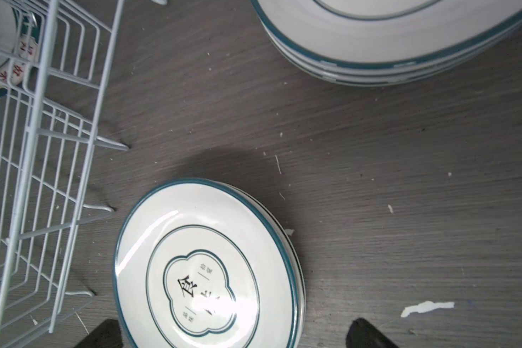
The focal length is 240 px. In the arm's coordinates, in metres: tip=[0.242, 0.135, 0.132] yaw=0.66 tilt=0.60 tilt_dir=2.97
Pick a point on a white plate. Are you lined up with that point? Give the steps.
White plate: pixel (205, 268)
Spot straight below the gripper: (288, 267)
Gap right in the picture: about -0.074 m
Gap up in the picture: about -0.014 m
Picture right, in the arm's axes = (cos(yaw), sin(yaw)) = (cos(0.66), sin(0.66)) = (0.790, 0.613)
Picture up, in the arm's axes = (-sin(yaw), cos(yaw)) = (-0.613, 0.790)
Move = gap right * picture right + gap up * picture up = -0.074 * (0.790, 0.613) + (-0.014) * (-0.613, 0.790) = (-0.050, -0.056) m
Goal = tip + move = (0.242, 0.135) + (-0.050, -0.056) = (0.192, 0.079) m
Length of the move = sqrt((-0.050)^2 + (-0.056)^2) = 0.075 m
Lined up (within 0.02 m)? 0.075 >= 0.02, so no
